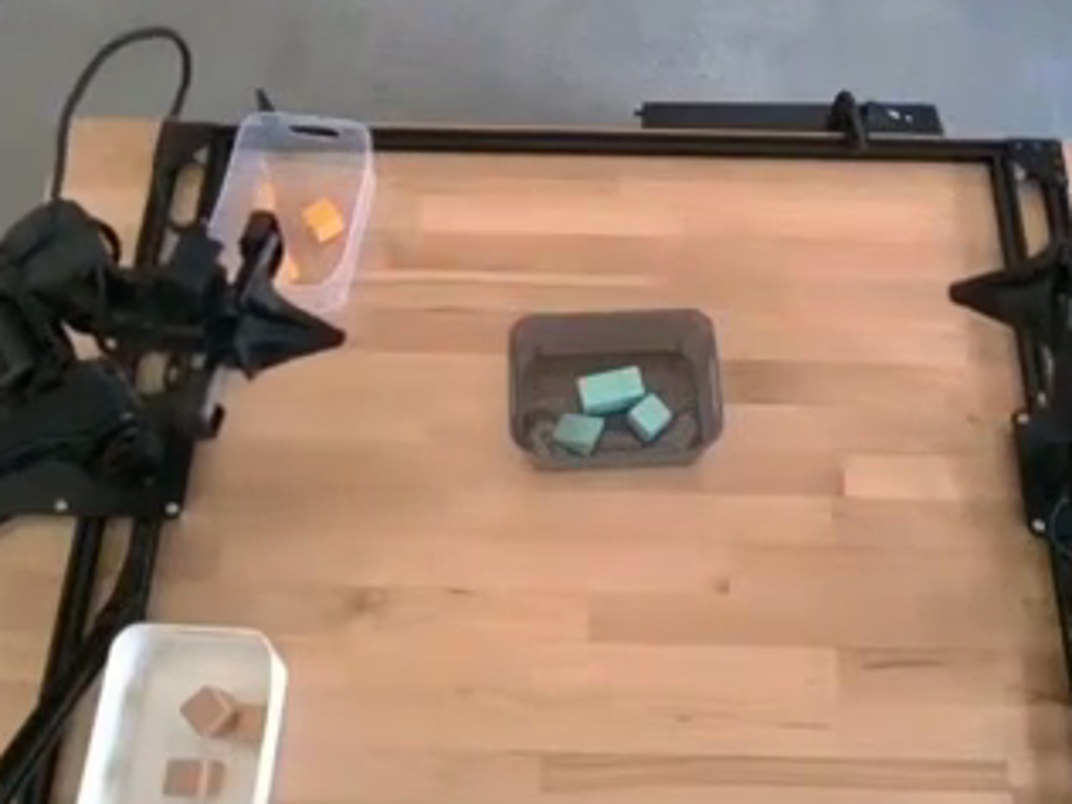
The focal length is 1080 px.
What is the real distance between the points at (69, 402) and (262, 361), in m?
0.207
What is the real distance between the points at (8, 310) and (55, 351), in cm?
5.6
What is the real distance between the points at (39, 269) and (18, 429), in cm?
22.9
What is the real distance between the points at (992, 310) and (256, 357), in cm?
53.5
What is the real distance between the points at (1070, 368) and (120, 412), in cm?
74.2
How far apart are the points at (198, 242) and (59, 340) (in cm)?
12.4
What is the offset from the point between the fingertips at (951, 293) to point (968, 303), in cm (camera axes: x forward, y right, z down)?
-1.0, 0.8, 0.7
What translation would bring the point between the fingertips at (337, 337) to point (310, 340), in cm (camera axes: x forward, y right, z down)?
-0.6, -1.9, 0.2
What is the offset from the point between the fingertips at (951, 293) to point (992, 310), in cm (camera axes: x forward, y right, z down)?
-2.0, 2.1, 1.2
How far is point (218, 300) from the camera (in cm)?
83.3
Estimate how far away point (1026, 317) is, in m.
0.717
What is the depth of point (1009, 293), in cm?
71.2
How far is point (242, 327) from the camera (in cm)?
79.4
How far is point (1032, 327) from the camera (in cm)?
71.8
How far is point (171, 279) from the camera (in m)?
0.755
